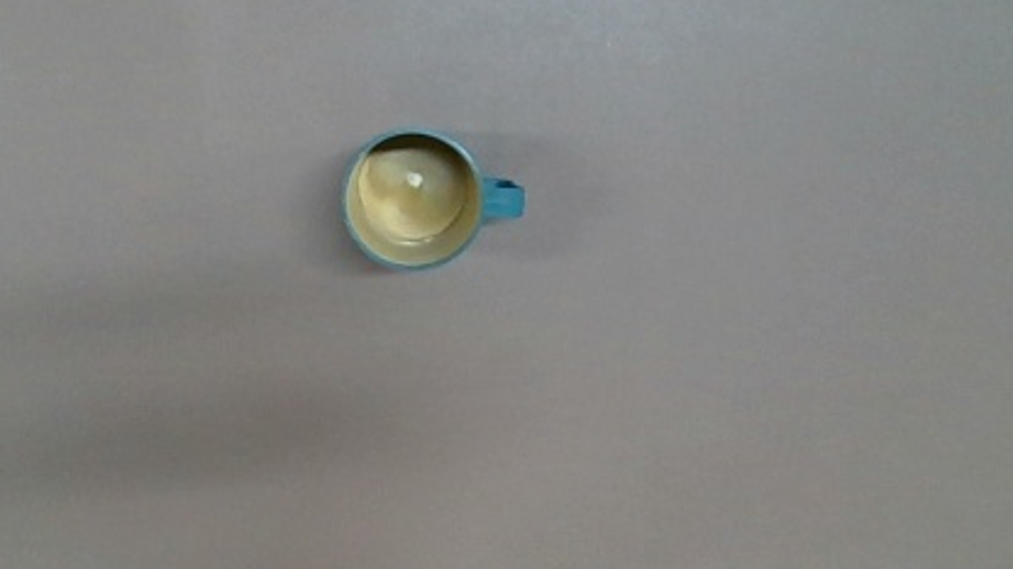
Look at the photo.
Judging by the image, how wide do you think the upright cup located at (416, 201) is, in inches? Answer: roughly 4 in
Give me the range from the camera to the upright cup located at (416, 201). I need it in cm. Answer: Looks like 64 cm.
